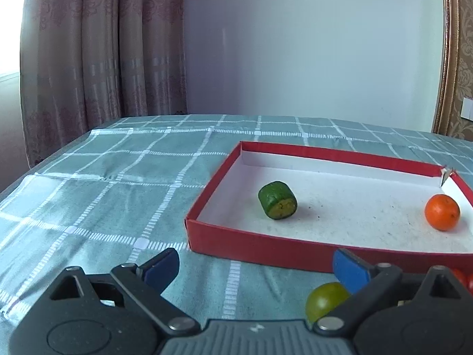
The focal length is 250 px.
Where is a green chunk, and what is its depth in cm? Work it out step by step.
Position in the image: (277, 200)
Opposite edges: (270, 183), (285, 217)
Apparent span = sqrt((285 - 270)**2 + (217 - 183)**2) = 37 px
Physical span ~ 3.7 cm
Distance = focal length * physical span / apparent span = 250 * 3.7 / 37 = 25.0 cm
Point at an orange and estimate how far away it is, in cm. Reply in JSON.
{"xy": [442, 211], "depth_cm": 22.1}
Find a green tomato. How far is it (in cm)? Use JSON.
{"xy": [327, 297], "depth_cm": 13.8}
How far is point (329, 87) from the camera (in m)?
1.048
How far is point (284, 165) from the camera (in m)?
0.347
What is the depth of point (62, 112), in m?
0.650
